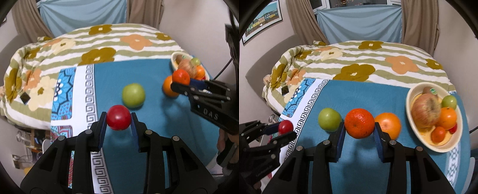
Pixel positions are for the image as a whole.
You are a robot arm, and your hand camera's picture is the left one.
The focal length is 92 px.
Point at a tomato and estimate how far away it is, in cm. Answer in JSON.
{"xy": [118, 117], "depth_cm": 10.0}
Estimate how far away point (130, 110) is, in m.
0.209
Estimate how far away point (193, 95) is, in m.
0.090
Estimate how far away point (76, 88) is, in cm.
23.8
